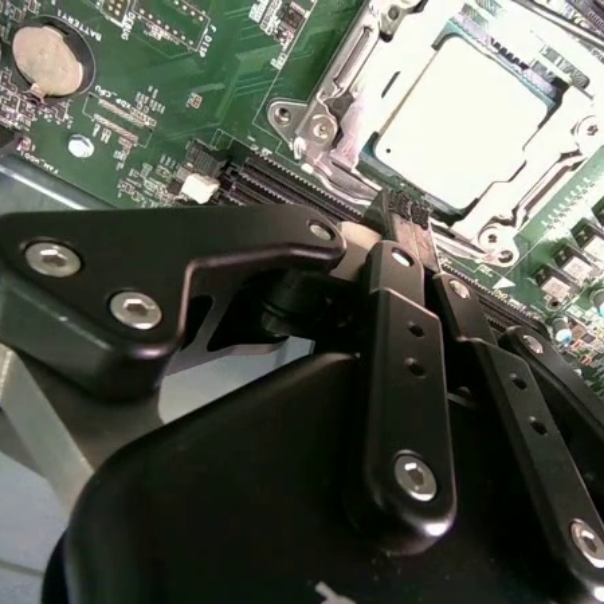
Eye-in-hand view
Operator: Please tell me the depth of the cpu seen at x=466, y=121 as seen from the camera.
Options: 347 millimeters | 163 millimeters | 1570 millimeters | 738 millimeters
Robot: 163 millimeters
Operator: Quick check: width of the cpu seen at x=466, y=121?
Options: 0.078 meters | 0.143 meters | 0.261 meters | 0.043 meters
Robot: 0.043 meters
